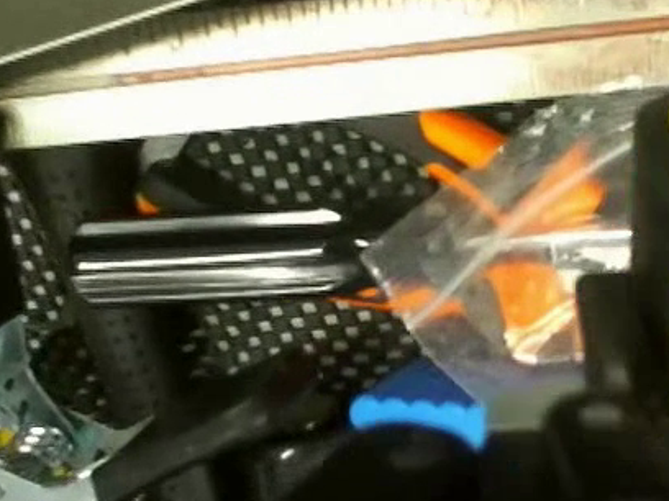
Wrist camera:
Taking 500 millimetres as the threshold, is pixel (587, 144) beyond it from the camera? Return JSON.
Answer:
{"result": false}
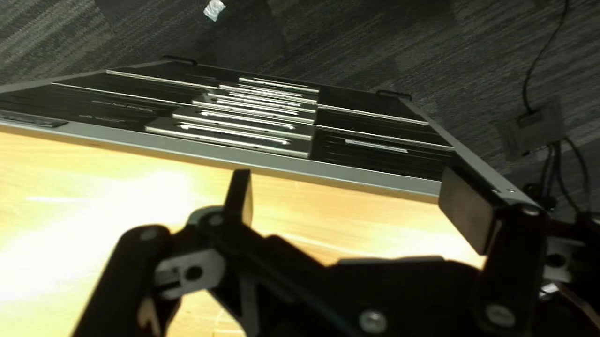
Taking 220 millimetres as the threshold, is pixel (165, 212) beyond it from the camera? Return JSON.
Answer:
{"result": true}
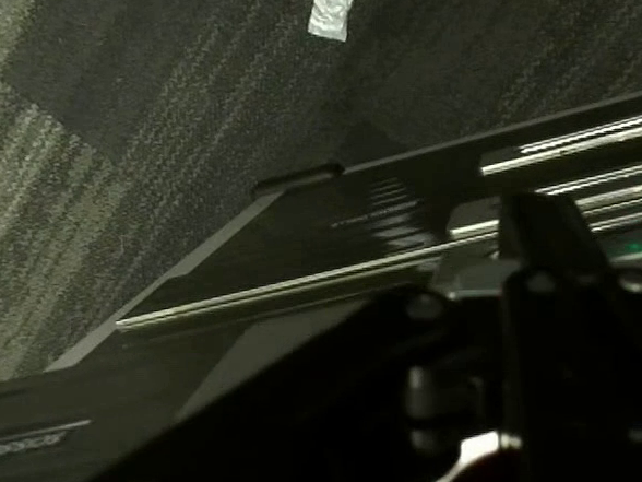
Taking 600 millimetres as the threshold, is pixel (3, 309) beyond it from the camera? Return JSON.
Answer:
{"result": true}
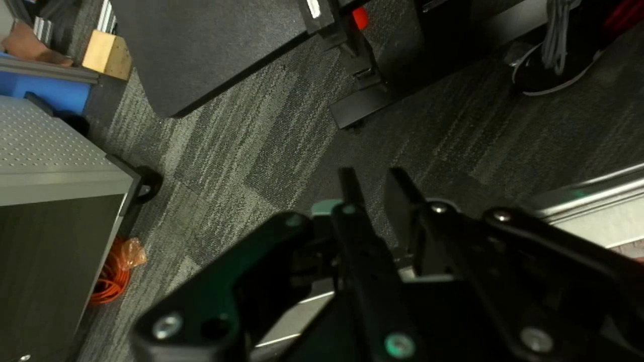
Taking 500 millimetres as the threshold, is pixel (526, 100) beyond it from the camera? Return JSON.
Answer:
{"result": true}
